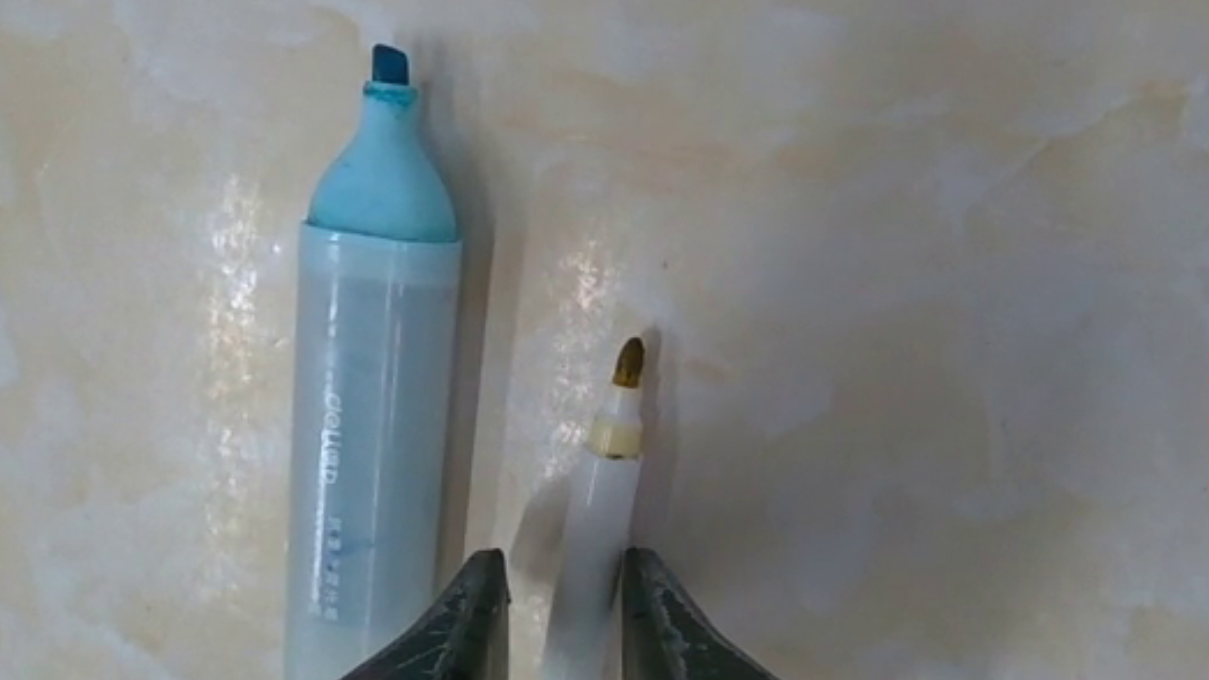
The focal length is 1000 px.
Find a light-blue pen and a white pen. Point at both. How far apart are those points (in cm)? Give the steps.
Light-blue pen: pixel (380, 232), depth ≈ 13.6 cm
White pen: pixel (611, 456), depth ≈ 14.2 cm
Gap across the image ≈ 4.4 cm
Depth gap = 14.2 − 13.6 = 0.6 cm
Straight-line distance = √(gap across the image² + depth gap²) = √(4.4² + 0.6²) = 4.4 cm
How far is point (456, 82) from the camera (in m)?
0.141
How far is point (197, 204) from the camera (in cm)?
15.8
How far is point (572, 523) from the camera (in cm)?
14.7
